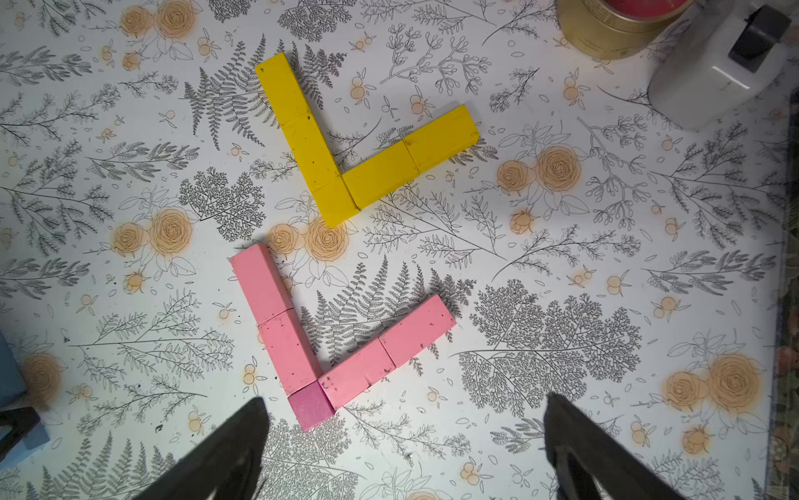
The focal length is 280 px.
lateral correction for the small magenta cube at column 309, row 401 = left
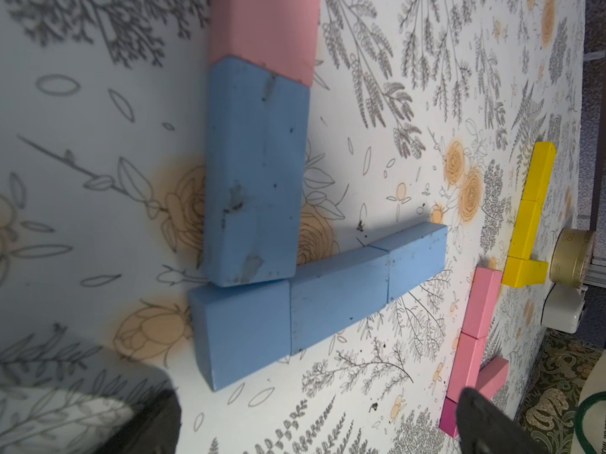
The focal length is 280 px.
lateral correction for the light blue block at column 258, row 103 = left
